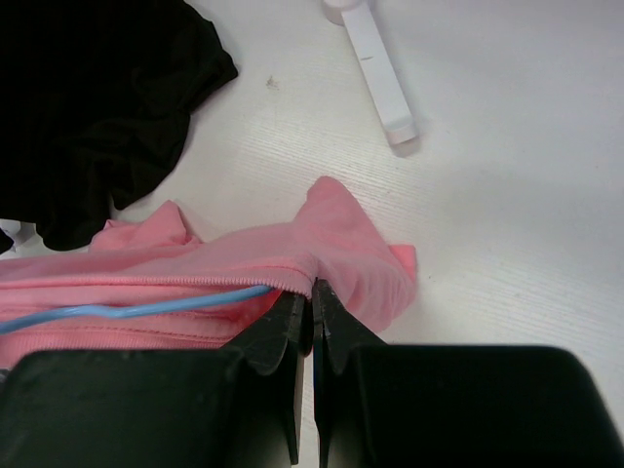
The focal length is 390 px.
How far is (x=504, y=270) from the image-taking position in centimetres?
34.4

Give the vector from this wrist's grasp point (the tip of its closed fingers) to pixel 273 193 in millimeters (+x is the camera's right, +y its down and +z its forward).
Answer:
(-38, -63, 269)

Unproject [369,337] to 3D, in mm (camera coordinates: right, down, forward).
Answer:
(14, 24, 86)

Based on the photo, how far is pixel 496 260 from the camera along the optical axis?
0.347 m

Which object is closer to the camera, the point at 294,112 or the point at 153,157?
the point at 294,112

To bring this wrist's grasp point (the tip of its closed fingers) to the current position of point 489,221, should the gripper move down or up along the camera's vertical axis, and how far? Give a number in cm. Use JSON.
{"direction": "up", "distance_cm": 3.1}

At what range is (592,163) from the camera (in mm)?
336

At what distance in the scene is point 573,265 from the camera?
0.329 meters

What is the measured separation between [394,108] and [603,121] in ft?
0.603

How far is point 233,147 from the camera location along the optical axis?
1.445ft

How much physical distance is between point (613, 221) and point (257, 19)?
0.426m

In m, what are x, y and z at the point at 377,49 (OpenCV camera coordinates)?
(0.070, -0.186, 0.387)

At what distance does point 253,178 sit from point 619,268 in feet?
1.154

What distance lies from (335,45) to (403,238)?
8.93 inches

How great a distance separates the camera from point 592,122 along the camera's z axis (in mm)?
341

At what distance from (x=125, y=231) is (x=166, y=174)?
0.082 meters

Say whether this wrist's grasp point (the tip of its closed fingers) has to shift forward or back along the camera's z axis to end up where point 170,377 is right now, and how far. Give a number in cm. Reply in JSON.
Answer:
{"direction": "back", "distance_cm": 11.4}

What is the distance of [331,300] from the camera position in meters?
0.115

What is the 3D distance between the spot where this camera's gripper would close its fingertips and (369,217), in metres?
0.242

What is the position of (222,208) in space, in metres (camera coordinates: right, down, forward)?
(-0.097, -0.027, 0.433)

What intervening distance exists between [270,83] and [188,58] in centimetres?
10.4

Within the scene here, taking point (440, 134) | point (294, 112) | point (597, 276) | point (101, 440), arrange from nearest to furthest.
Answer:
point (101, 440), point (597, 276), point (440, 134), point (294, 112)

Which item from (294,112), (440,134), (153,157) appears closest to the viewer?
(440,134)

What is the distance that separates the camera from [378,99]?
0.379 meters

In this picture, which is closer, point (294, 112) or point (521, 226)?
point (521, 226)

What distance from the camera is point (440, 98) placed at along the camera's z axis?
38.2cm

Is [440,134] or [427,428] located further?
[440,134]
